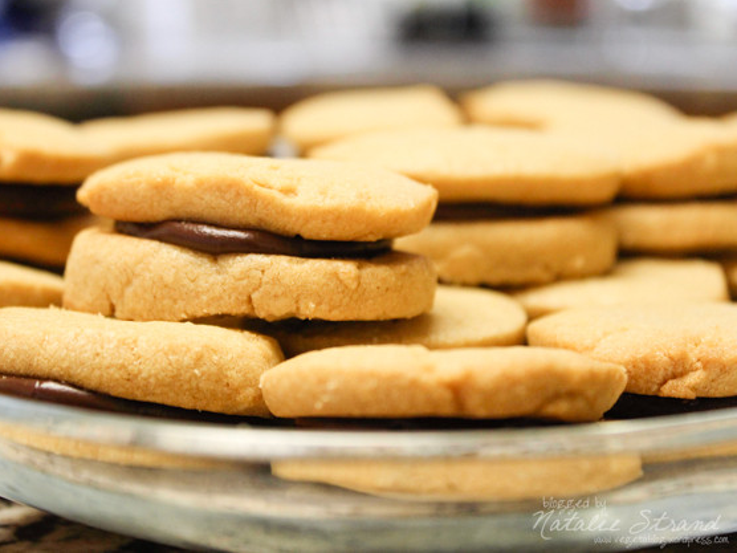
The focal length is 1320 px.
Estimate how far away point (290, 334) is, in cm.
18.8
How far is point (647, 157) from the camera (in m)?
0.23
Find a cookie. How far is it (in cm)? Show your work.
Location: (239, 283)
Edge pixels: (66, 275), (432, 291)
Size in pixels = sqrt((432 - 66)**2 + (291 - 275)**2) = 366 px
Real size ~ 5.1 cm
Depth = focal length * real size / size in pixels = 1320 * 5.1 / 366 = 18.4 cm
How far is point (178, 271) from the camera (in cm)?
18.4
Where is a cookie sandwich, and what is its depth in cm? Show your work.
Location: (249, 240)
Edge pixels: (77, 240), (422, 227)
Size in pixels = sqrt((422 - 77)**2 + (240 - 227)**2) = 345 px
Real size ~ 4.8 cm
Depth = focal length * real size / size in pixels = 1320 * 4.8 / 345 = 18.4 cm
